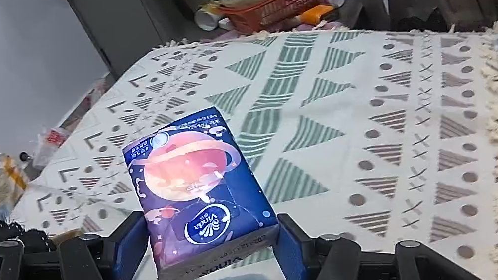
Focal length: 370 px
Compared to 2 centimeters, is the blue printed pack at (209, 214) wider? -> Yes.
Give the 3D distance separating the blue printed pack at (209, 214) and the bedspread at (452, 142). (Unit: cm) -> 36
